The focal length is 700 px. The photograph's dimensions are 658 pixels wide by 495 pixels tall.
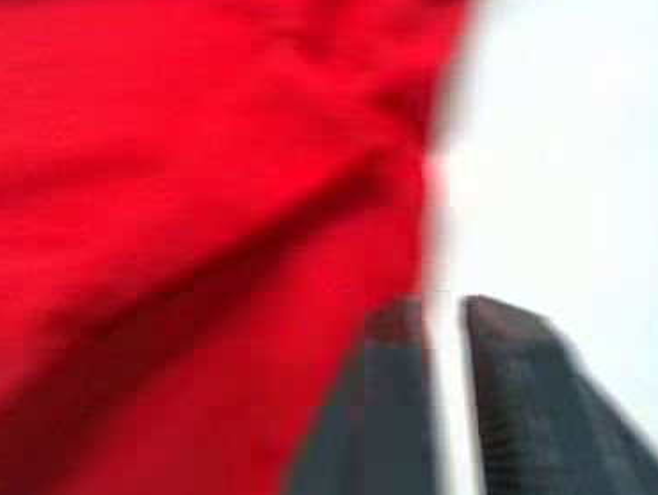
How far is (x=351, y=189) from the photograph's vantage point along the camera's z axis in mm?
177

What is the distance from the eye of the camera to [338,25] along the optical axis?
219 millimetres

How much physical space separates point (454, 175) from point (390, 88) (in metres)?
0.03

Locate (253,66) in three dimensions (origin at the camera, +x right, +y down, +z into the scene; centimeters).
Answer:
(-2.2, -5.3, 21.1)

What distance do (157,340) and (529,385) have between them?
10.1 cm

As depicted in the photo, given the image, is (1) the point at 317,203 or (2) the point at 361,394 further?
(1) the point at 317,203

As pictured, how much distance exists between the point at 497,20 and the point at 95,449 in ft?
0.56

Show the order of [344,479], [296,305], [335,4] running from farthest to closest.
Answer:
1. [335,4]
2. [296,305]
3. [344,479]

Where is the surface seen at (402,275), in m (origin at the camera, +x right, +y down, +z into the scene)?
(0.017, 0.006, 0.161)

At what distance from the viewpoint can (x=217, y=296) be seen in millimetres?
159

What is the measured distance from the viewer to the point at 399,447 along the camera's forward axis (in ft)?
0.21

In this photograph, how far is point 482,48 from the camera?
21.5cm

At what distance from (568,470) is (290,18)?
0.618 feet

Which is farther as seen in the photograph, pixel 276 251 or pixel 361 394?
pixel 276 251

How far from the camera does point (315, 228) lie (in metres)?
0.17

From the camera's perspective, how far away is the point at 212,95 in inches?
8.08

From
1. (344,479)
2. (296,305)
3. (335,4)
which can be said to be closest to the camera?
(344,479)

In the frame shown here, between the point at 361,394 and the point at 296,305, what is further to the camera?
the point at 296,305

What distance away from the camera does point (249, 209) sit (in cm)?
16.7

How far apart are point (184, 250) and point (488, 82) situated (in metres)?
0.10

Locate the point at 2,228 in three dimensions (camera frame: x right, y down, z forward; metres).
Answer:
(-0.084, -0.005, 0.185)

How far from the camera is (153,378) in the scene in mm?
150
